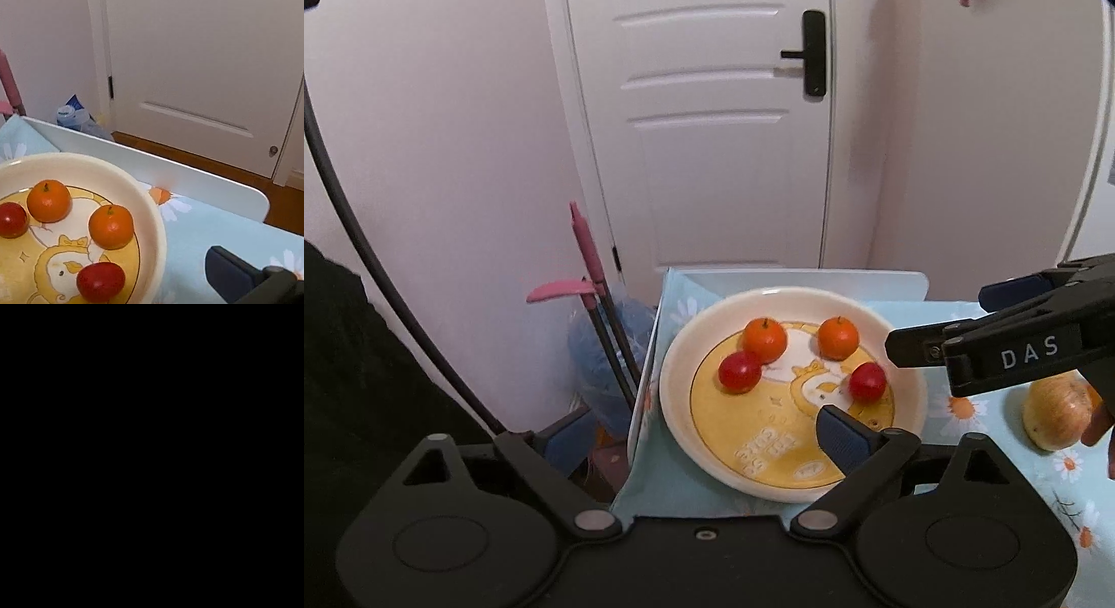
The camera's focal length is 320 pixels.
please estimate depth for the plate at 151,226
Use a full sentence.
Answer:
Relative to the camera, the plate at 151,226 sits at a depth of 25.1 centimeters.
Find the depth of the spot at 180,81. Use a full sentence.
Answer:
Along the camera's viewing axis, the spot at 180,81 is 125.0 centimeters out.
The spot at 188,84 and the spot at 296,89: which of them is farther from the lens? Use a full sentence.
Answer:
In terms of distance to the camera, between the spot at 188,84 and the spot at 296,89 the larger belongs to the spot at 188,84.
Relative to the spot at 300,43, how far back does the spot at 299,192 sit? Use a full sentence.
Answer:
From the viewpoint, the spot at 299,192 is farther than the spot at 300,43 by approximately 35.4 centimeters.
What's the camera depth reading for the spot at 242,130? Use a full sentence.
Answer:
Judging by eye, the spot at 242,130 is 127.4 centimeters from the camera.
